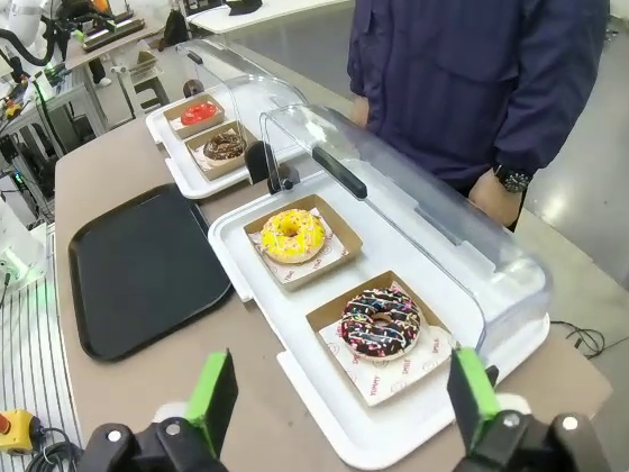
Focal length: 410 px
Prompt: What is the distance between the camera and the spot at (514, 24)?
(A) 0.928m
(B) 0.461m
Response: (B) 0.461m

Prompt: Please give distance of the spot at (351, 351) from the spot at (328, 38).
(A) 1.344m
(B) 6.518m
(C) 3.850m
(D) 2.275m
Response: (C) 3.850m

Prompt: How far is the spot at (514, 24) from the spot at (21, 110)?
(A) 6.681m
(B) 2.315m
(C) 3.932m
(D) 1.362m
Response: (B) 2.315m

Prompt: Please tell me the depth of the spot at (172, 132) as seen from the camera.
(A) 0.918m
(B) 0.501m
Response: (A) 0.918m

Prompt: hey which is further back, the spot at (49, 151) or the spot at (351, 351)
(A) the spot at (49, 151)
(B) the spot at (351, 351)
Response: (A) the spot at (49, 151)

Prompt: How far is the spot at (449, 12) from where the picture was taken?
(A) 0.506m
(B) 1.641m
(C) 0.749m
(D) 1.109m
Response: (A) 0.506m

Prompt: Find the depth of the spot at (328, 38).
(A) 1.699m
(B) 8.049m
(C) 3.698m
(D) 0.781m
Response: (C) 3.698m

